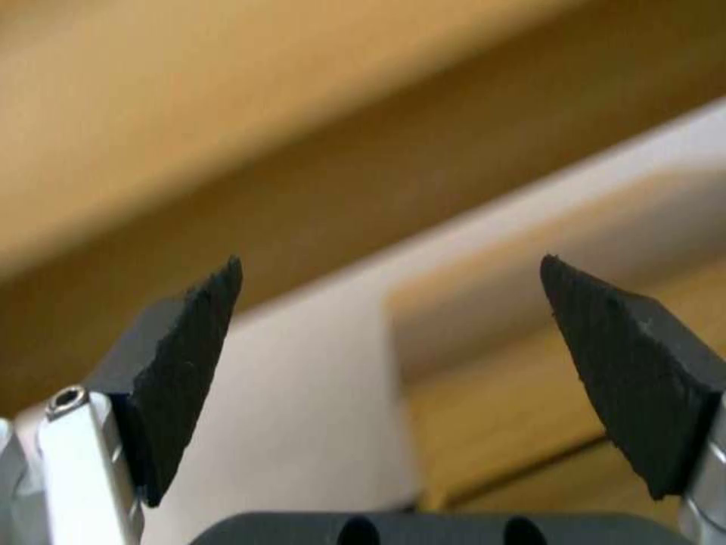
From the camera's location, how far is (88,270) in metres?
0.21

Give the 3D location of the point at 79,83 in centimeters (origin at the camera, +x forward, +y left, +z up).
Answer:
(16.7, 13.0, 6.1)

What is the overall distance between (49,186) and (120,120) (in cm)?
4.3

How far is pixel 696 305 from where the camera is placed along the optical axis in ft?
1.12

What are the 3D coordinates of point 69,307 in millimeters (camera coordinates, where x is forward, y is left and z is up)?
(237, 192, -22)

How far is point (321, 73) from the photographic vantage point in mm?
168

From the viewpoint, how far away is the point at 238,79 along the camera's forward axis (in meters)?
0.17

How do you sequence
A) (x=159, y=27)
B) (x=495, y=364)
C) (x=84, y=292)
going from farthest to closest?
(x=495, y=364) > (x=84, y=292) > (x=159, y=27)

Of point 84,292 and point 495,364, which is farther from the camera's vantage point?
point 495,364

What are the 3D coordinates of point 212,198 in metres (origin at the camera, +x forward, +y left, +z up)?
(0.201, 0.082, 0.027)

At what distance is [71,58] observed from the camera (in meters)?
0.17

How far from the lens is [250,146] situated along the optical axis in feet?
0.59

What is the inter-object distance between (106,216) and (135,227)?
0.68 inches

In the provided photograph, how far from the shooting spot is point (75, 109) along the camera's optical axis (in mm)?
169

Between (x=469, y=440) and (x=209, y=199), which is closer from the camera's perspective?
(x=209, y=199)

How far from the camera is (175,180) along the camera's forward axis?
17.9 centimetres

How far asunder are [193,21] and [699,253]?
48.6 centimetres

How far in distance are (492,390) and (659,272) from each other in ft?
0.68

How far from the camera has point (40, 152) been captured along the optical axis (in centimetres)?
17.1

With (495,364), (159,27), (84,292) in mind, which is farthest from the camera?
(495,364)

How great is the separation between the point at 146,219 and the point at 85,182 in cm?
3.1

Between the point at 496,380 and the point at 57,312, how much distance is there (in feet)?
1.15

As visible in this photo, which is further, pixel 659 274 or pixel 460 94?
pixel 659 274
